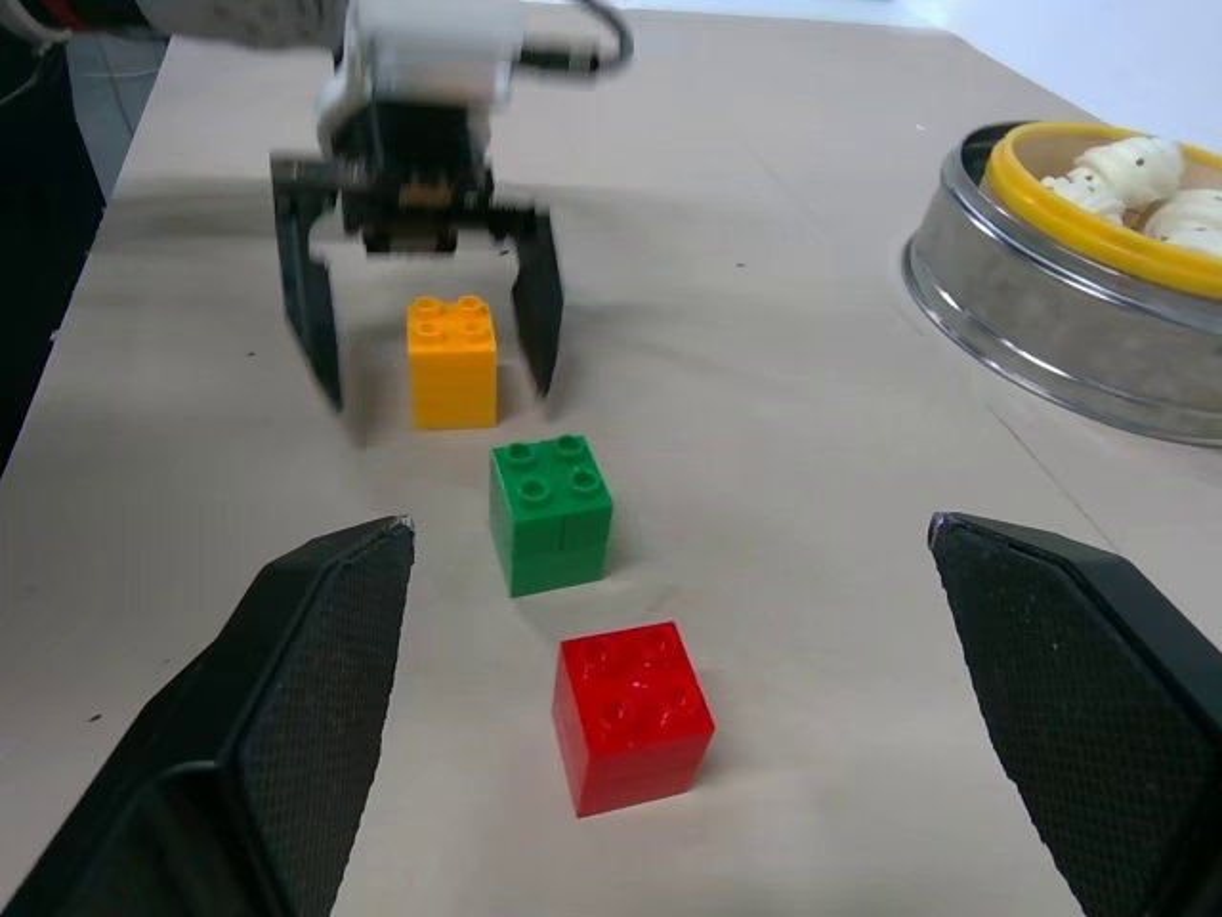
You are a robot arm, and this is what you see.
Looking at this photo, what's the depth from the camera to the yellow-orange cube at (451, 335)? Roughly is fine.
Around 26 centimetres.
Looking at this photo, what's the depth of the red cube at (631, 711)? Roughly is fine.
Around 17 centimetres.
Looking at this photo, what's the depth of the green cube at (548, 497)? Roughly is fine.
Around 21 centimetres.
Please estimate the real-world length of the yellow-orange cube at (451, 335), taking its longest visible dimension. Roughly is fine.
Around 4 centimetres.
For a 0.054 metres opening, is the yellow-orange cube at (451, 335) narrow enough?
Yes.
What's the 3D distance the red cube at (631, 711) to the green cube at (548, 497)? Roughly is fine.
Around 7 centimetres.
